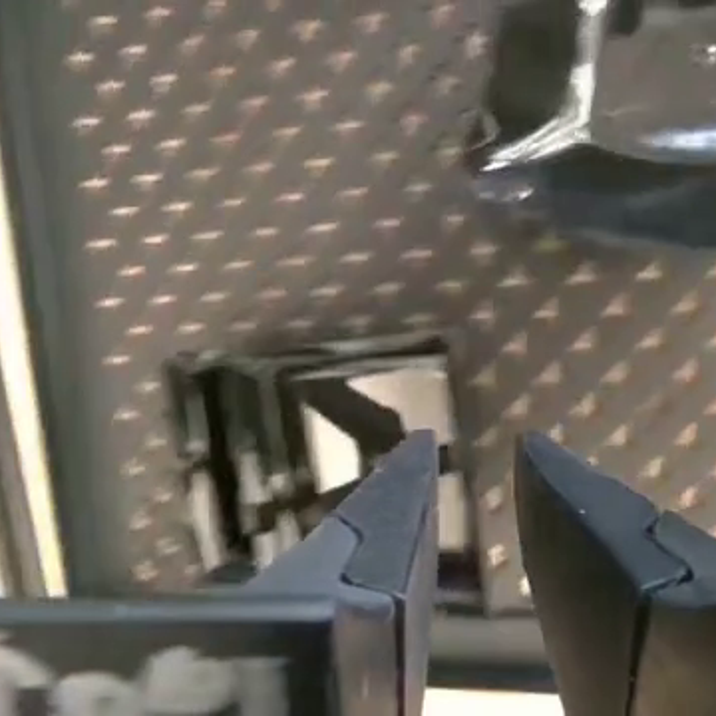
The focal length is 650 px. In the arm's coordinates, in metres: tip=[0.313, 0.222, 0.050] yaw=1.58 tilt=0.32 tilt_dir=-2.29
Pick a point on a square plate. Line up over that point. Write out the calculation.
Square plate: at (317, 462)
Going straight down, the gripper lands at: (524, 397)
Offset right in the image ≈ -0.053 m
Offset up in the image ≈ -0.019 m
Image right, in the arm's axes = (cos(yaw), sin(yaw)) = (cos(1.58), sin(1.58)) = (-0.009, 1.000)
Image up, in the arm's axes = (-sin(yaw), cos(yaw)) = (-1.000, -0.009)
Move = offset right × image right + offset up × image up = -0.053 × (-0.009, 1.000) + (-0.019) × (-1.000, -0.009) = (0.019, -0.053) m
Target = tip + move = (0.313, 0.222) + (0.019, -0.053) = (0.332, 0.169) m
Length of the move = √(0.019² + (-0.053)²) = 0.056 m
Lined up before moving (within 0.02 m)? 0.056 ≥ 0.02, so no
